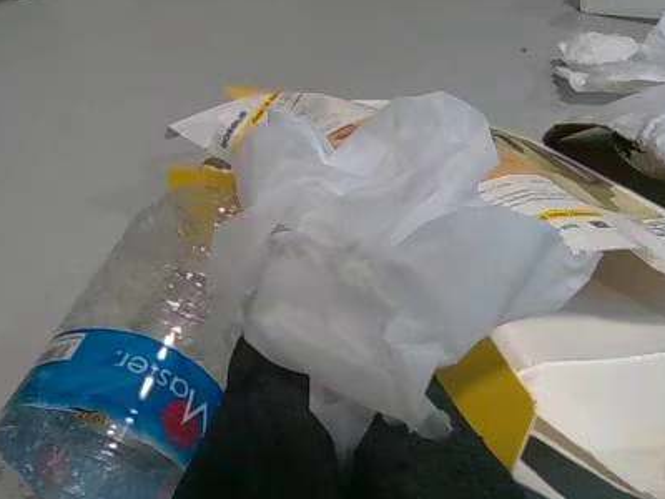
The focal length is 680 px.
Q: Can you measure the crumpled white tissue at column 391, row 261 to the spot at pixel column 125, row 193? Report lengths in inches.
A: 9.9 in.
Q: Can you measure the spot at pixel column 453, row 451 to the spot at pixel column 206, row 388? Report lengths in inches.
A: 3.7 in.
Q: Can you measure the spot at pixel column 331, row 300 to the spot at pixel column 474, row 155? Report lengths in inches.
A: 1.4 in.
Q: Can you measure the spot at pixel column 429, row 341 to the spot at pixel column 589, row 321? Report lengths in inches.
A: 3.6 in.
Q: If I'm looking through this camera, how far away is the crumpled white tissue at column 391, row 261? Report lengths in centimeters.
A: 7.7 cm.
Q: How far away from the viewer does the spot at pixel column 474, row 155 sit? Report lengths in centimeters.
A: 10.0 cm.
